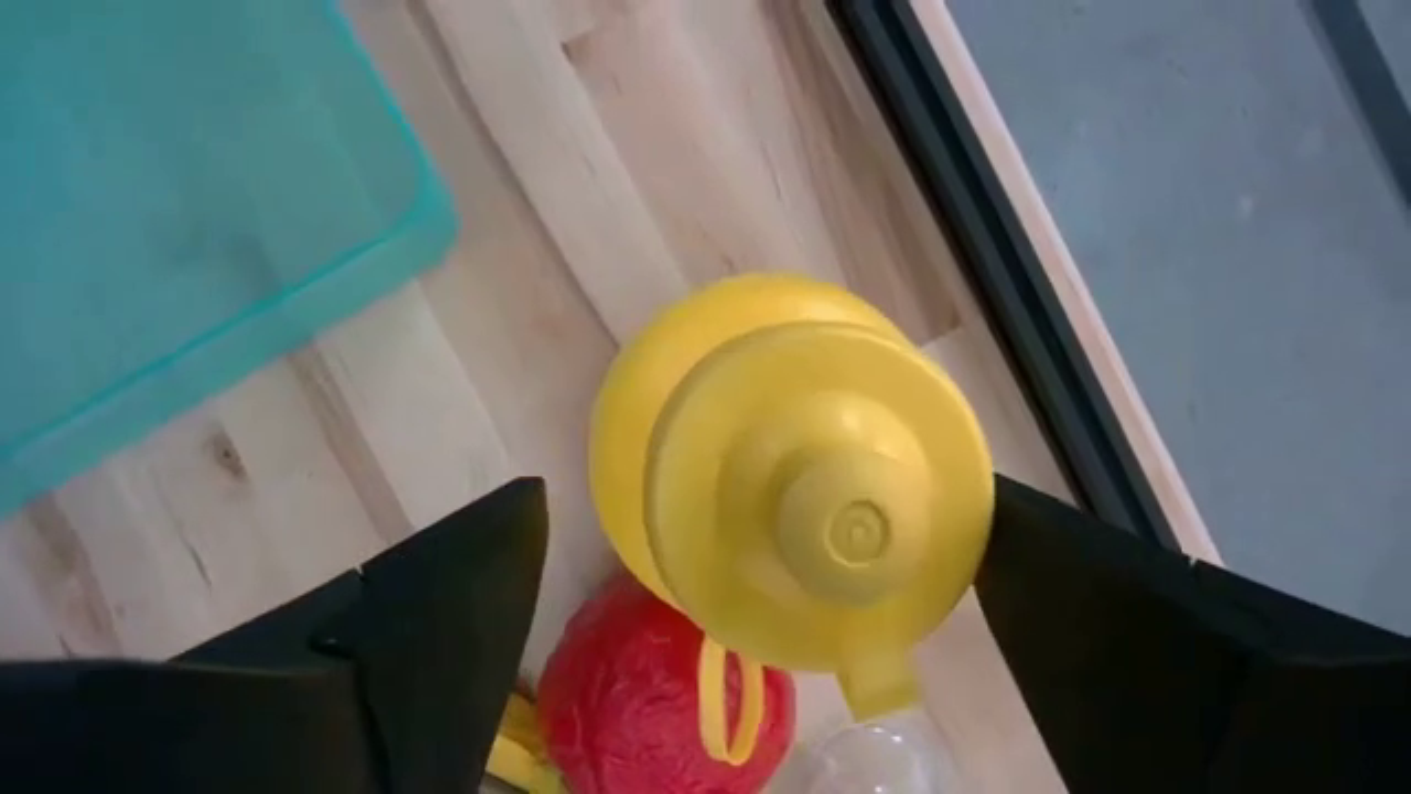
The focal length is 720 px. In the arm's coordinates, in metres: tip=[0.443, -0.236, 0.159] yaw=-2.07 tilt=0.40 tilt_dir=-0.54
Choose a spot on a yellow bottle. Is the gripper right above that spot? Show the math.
Yellow bottle: at (790, 455)
Spot straight below the gripper: (771, 514)
Gap right in the picture ≈ 0.000 m
Gap up in the picture ≈ 0.010 m
Picture right, in the arm's axes = (cos(yaw), sin(yaw)) = (cos(-2.07), sin(-2.07)) = (-0.479, -0.878)
Picture up, in the arm's axes = (-sin(yaw), cos(yaw)) = (0.878, -0.479)
Move = gap right * picture right + gap up * picture up = 0.000 * (-0.479, -0.878) + 0.010 * (0.878, -0.479) = (0.009, -0.005) m
Target = tip + move = (0.443, -0.236) + (0.009, -0.005) = (0.452, -0.241) m
Length of the move = sqrt(0.009^2 + (-0.005)^2) = 0.010 m
Lined up (within 0.02 m)? 0.010 < 0.02, so yes
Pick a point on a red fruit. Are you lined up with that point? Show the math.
Red fruit: at (620, 671)
Spot straight below the gripper: (771, 514)
Gap right in the picture ≈ -0.032 m
Gap up in the picture ≈ -0.057 m
Picture right, in the arm's axes = (cos(yaw), sin(yaw)) = (cos(-2.07), sin(-2.07)) = (-0.479, -0.878)
Picture up, in the arm's axes = (-sin(yaw), cos(yaw)) = (0.878, -0.479)
Move = gap right * picture right + gap up * picture up = -0.032 * (-0.479, -0.878) + (-0.057) * (0.878, -0.479) = (-0.035, 0.055) m
Target = tip + move = (0.443, -0.236) + (-0.035, 0.055) = (0.408, -0.181) m
Length of the move = sqrt((-0.035)^2 + 0.055^2) = 0.065 m
Lined up (within 0.02 m)? 0.065 >= 0.02, so no
